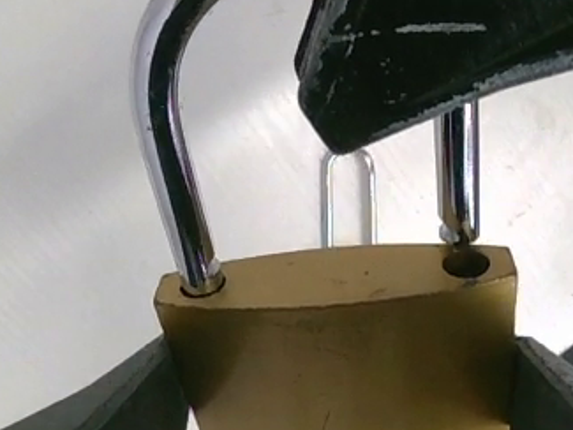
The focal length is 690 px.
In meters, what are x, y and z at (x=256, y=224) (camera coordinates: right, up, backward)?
(-0.013, -0.005, -0.325)

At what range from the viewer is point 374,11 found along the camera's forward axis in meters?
0.095

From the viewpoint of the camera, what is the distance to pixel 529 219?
1.124 ft

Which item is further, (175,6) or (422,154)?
(422,154)

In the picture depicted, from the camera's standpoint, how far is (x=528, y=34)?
9.4 centimetres

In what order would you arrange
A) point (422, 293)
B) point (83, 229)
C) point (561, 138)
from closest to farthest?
1. point (422, 293)
2. point (83, 229)
3. point (561, 138)

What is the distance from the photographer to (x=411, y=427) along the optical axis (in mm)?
130

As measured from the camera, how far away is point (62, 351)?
0.322m

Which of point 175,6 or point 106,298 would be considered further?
point 106,298

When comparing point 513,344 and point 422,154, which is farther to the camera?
point 422,154

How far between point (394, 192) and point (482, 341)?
0.683ft

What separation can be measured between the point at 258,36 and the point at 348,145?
0.214 metres

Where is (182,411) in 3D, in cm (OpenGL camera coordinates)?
(-2.1, -4.0, -14.0)

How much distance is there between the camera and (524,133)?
335 millimetres

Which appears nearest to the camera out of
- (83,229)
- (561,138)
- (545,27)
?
(545,27)

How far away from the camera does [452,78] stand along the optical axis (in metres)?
0.100

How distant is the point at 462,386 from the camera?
128 mm

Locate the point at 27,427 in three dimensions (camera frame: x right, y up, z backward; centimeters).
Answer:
(-3.5, -2.9, -9.6)

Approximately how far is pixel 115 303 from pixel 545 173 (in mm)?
218

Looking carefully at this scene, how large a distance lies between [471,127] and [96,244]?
22.9 cm

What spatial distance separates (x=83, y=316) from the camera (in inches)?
12.62

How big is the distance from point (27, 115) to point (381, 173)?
0.514 ft
